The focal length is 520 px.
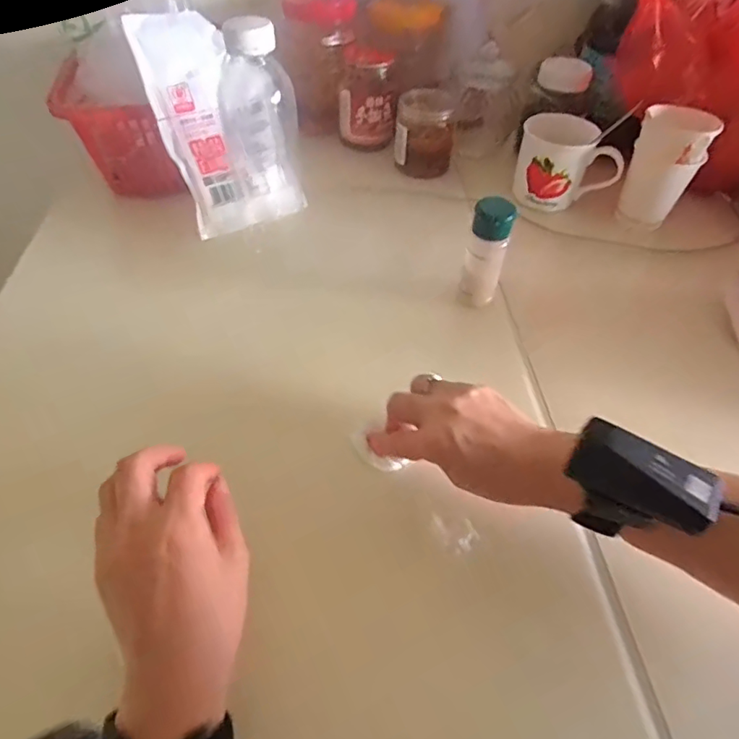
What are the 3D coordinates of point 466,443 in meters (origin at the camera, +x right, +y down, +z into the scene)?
(0.061, 0.046, 0.325)

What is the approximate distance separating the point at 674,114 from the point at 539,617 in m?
0.52

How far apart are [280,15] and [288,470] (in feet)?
1.91

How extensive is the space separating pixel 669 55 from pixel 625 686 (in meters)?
0.56

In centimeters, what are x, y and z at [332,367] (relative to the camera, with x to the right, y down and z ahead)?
(-4.1, -0.2, 56.7)

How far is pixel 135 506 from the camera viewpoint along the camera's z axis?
0.880 ft

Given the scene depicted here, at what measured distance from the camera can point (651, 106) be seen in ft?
1.84

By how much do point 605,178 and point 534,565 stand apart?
1.529ft

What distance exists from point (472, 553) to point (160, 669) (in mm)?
199

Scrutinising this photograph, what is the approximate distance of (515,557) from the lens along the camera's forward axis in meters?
0.35

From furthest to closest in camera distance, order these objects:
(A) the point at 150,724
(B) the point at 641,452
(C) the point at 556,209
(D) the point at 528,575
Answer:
(C) the point at 556,209
(D) the point at 528,575
(B) the point at 641,452
(A) the point at 150,724

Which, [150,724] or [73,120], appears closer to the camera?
[150,724]

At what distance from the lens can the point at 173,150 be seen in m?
0.53

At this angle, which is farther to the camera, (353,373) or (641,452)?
(353,373)

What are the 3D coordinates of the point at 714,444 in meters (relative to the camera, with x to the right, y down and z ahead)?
(0.329, 0.071, 0.500)

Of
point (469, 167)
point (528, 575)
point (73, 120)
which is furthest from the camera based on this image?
point (469, 167)

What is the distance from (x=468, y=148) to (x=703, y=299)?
0.36 meters

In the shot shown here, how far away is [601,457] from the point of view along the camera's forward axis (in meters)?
0.27

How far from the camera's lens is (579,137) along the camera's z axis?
0.59 meters

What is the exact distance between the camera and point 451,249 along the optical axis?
555 millimetres

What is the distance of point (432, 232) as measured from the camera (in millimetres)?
580

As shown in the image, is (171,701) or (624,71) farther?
(624,71)

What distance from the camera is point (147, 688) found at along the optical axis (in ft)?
0.79
